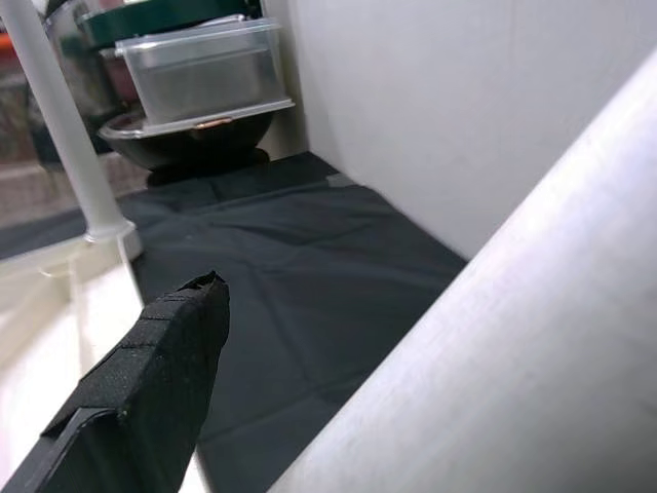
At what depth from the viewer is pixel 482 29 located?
1.157ft

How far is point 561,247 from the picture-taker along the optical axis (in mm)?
96

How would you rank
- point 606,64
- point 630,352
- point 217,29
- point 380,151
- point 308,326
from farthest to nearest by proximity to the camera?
point 217,29, point 380,151, point 308,326, point 606,64, point 630,352

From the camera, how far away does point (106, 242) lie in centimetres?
47.9

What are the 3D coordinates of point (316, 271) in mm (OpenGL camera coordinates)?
(-11, -36, -427)

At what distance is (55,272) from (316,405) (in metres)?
0.345

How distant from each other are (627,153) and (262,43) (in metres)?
0.827

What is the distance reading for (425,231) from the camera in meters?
0.478

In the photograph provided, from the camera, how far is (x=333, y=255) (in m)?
0.452

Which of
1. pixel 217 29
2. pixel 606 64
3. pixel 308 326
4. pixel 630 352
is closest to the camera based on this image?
pixel 630 352

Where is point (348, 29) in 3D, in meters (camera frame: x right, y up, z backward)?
(0.029, 0.284, -0.571)

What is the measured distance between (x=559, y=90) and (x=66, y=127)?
0.471m

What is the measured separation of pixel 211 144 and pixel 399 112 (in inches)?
18.47

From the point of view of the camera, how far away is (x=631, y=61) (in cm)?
25.2

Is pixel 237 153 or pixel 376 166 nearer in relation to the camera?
pixel 376 166

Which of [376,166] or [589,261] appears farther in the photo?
[376,166]

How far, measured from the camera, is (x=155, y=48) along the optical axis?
0.768 meters

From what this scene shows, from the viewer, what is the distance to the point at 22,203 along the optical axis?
1087mm

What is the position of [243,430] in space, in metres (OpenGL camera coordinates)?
(-0.054, -0.125, -0.265)

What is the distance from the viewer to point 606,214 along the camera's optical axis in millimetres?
91

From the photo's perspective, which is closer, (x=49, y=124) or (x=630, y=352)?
(x=630, y=352)

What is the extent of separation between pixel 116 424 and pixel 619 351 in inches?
3.65

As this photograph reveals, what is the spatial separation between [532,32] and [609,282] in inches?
11.41
